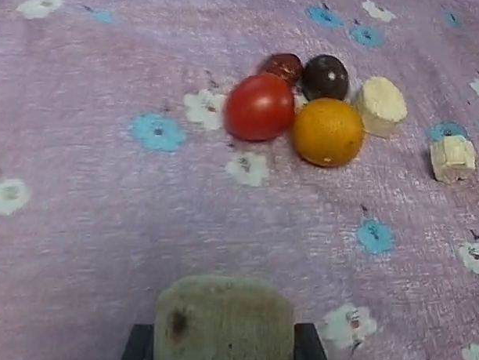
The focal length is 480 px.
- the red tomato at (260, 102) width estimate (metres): 0.030
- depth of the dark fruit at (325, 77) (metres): 0.225
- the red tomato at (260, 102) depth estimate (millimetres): 199
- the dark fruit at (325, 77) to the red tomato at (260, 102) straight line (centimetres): 4.8
